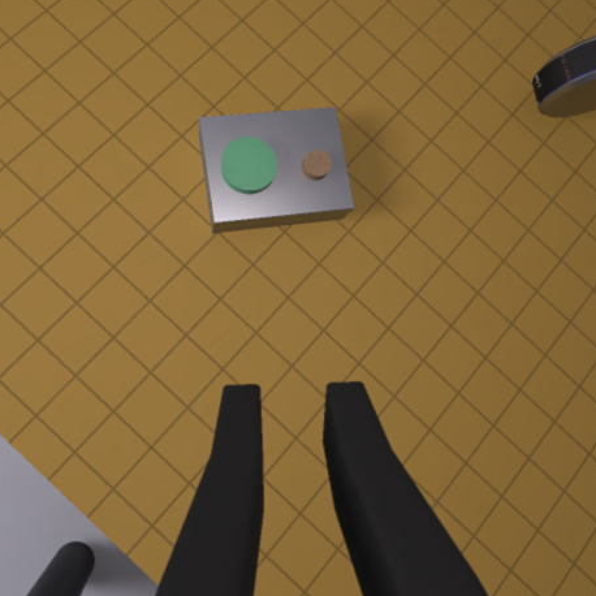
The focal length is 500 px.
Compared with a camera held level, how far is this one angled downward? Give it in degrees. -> 75
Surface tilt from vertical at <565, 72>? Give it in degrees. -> 23
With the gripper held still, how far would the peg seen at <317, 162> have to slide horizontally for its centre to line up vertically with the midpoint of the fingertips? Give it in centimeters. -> 18.8
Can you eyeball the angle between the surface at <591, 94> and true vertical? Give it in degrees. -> 0
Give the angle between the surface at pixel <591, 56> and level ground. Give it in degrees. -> 41
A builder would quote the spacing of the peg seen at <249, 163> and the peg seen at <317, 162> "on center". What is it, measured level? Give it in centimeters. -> 5.4
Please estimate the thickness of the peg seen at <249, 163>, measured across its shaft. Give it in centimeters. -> 4.4
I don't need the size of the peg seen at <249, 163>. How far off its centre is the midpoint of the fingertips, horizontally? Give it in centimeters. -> 17.2
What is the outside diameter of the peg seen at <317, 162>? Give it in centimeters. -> 2.2
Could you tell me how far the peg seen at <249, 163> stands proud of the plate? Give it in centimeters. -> 0.9
